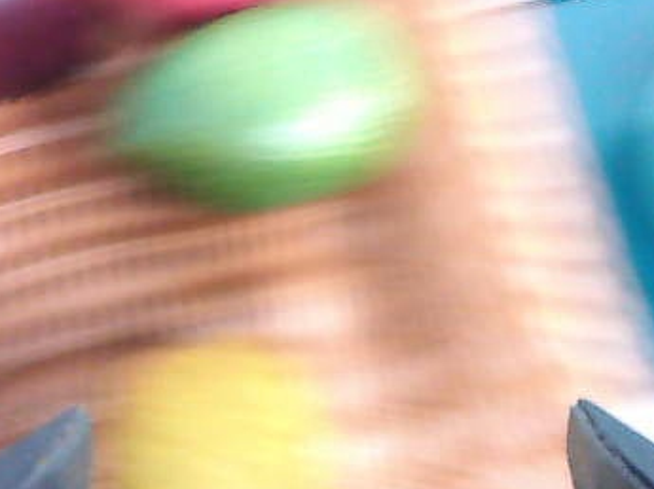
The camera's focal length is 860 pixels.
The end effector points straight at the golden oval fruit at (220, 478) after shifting 3 centimetres left and 6 centimetres down.
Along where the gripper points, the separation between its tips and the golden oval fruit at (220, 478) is 7 centimetres.
